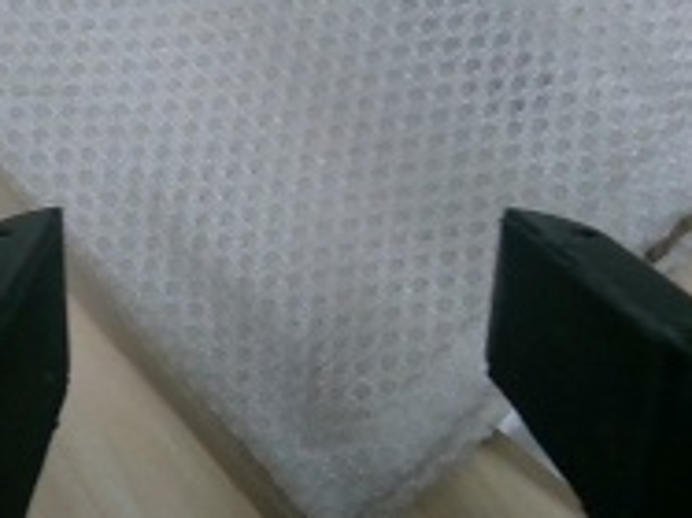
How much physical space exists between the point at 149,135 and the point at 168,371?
44mm

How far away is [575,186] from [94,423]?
0.315 ft

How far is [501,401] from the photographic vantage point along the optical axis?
0.483 feet

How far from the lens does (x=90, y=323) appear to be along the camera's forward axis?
0.143 metres

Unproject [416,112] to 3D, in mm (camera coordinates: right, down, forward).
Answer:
(12, -27, 150)

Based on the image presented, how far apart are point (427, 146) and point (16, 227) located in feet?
0.271

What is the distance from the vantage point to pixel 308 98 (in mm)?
149

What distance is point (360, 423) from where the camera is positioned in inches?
5.71

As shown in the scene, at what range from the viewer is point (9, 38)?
145mm

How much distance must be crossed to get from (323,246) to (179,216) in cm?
2.7

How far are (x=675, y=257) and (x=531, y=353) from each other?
0.067 m

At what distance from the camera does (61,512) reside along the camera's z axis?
0.459 feet

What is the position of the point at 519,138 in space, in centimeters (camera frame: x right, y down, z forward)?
(3.1, -2.2, 15.1)

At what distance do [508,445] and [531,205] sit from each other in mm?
42

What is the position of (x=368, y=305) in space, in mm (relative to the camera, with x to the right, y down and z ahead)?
(3, 8, 147)

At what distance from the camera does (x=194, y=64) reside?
0.485 ft

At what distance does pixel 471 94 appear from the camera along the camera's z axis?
0.496 feet

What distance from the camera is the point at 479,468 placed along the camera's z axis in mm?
146
